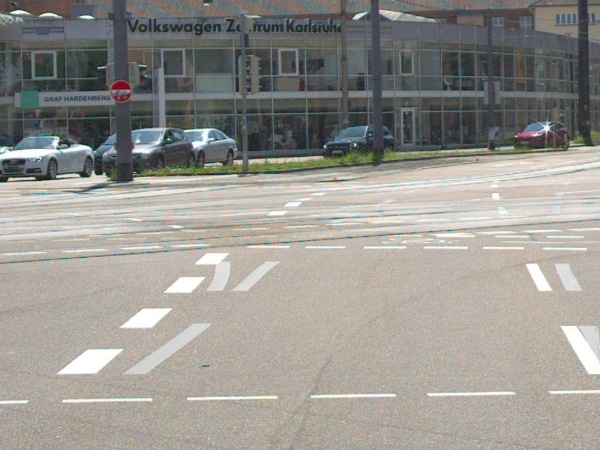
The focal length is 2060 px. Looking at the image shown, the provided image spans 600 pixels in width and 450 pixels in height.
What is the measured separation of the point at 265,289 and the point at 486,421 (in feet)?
26.8

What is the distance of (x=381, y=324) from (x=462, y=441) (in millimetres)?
5994

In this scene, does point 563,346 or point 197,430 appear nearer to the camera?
point 197,430

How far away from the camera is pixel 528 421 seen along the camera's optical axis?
35.9 feet

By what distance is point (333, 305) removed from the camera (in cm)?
1771

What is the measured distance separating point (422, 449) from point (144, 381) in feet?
10.2

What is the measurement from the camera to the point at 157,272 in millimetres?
20900

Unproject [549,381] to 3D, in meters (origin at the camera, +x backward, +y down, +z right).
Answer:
(-12.66, 0.96, 1.53)

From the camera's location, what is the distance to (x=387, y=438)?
34.3ft

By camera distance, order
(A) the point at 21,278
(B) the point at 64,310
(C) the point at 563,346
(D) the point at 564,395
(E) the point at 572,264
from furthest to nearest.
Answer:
(E) the point at 572,264, (A) the point at 21,278, (B) the point at 64,310, (C) the point at 563,346, (D) the point at 564,395

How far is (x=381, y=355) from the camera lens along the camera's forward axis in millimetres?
14178

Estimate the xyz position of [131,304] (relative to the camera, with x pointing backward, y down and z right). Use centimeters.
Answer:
(-1796, 68, -146)

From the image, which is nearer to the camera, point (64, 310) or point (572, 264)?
point (64, 310)

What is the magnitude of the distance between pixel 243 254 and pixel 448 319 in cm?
681

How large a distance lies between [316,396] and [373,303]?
19.2ft

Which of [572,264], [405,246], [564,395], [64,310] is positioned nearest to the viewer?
[564,395]

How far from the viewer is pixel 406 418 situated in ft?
36.2

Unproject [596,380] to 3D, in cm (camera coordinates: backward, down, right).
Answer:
(-1259, 95, 182)

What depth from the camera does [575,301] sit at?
17.9 m

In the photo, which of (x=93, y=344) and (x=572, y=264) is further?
(x=572, y=264)

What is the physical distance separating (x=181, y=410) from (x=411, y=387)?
5.21ft

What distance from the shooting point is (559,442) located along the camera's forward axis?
1027 centimetres

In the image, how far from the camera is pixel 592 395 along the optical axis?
12.0m
